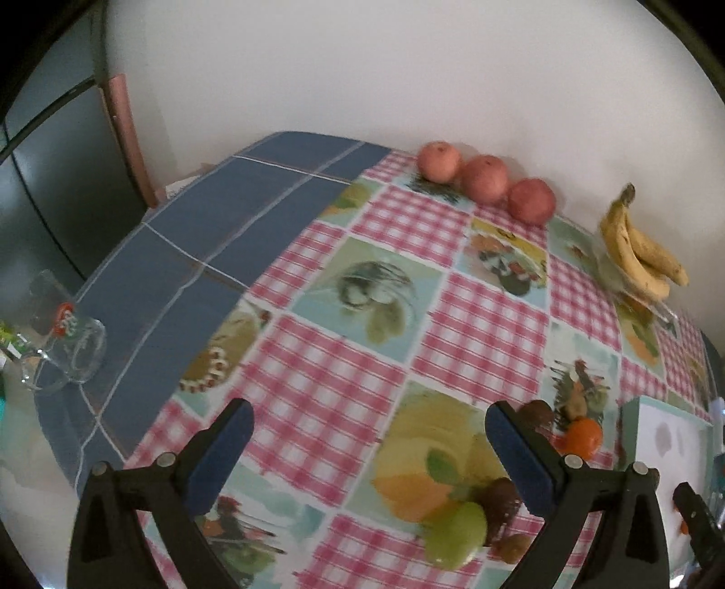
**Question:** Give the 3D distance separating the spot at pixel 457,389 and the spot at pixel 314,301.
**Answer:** Approximately 15.2 cm.

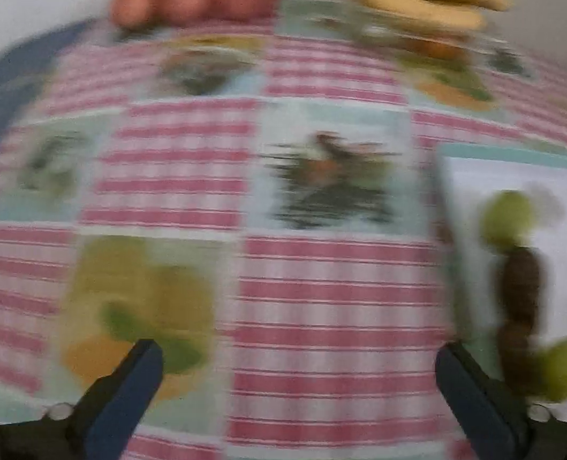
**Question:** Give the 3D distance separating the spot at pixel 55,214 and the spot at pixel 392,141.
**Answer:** Approximately 27.2 cm.

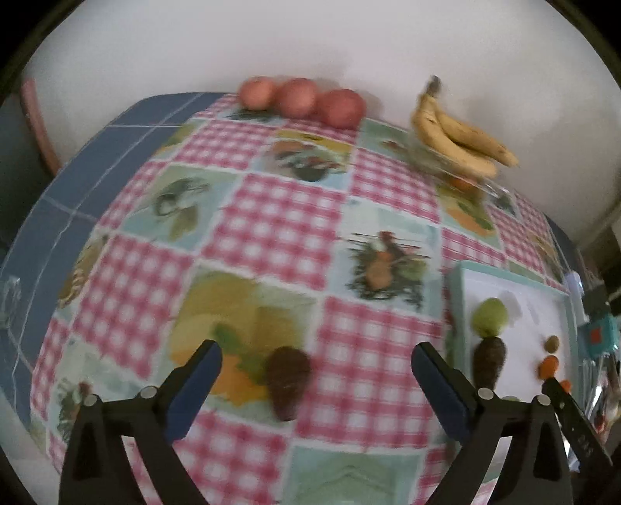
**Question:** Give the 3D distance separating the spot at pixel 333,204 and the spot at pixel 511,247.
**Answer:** Approximately 29.0 cm.

